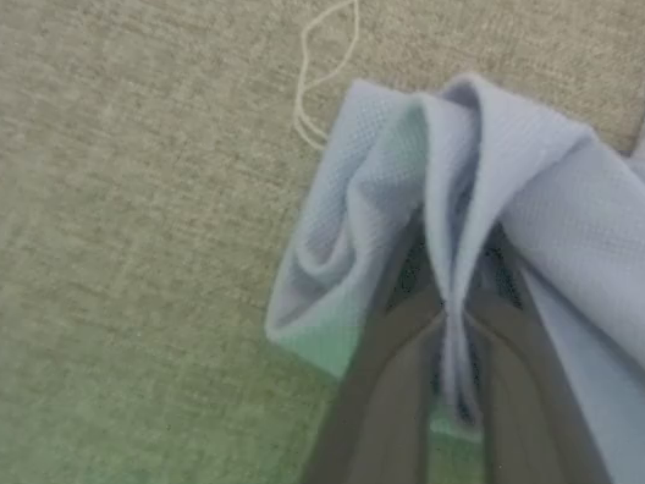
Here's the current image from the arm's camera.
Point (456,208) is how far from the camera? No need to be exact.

9 centimetres

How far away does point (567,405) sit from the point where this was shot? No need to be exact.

7 centimetres

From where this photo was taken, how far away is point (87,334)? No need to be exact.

10 centimetres

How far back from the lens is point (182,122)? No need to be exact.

10 centimetres

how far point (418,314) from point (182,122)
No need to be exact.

5 centimetres

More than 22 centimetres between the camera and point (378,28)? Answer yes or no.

no

